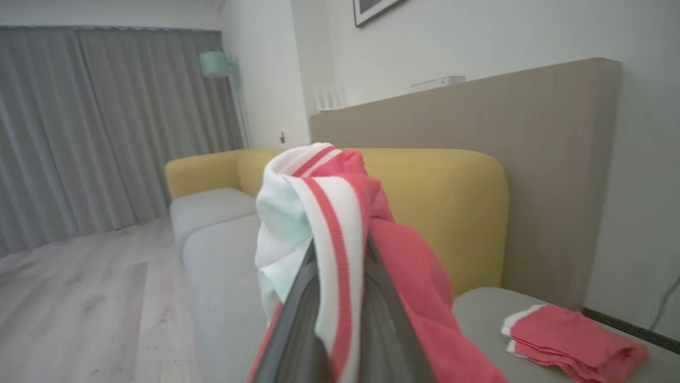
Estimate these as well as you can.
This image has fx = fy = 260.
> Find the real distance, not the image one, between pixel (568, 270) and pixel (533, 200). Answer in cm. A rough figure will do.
~23 cm
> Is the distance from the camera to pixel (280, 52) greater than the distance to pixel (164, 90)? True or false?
false
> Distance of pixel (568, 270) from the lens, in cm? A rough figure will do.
~74 cm
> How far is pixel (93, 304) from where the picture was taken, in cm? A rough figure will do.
~139 cm
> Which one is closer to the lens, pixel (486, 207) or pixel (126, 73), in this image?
pixel (486, 207)
